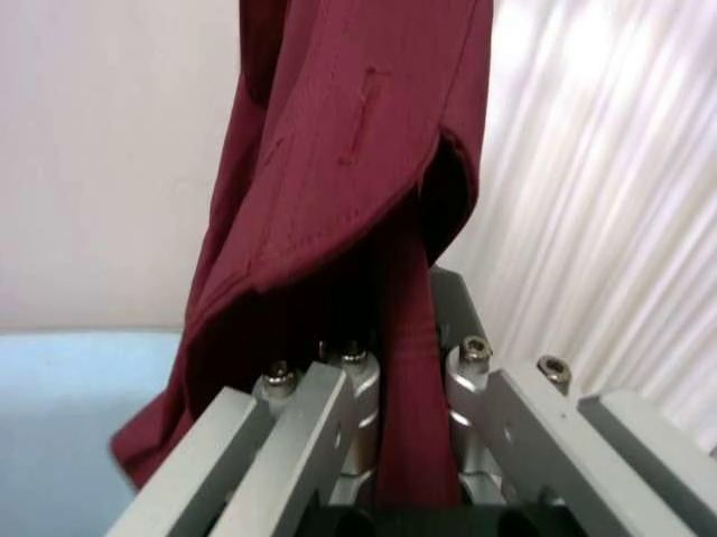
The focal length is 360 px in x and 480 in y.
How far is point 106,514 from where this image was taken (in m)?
0.615

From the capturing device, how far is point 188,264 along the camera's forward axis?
643mm

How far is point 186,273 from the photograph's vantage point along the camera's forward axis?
0.651m

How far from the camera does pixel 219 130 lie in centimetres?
55.5

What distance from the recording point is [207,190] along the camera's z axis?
58.9 cm
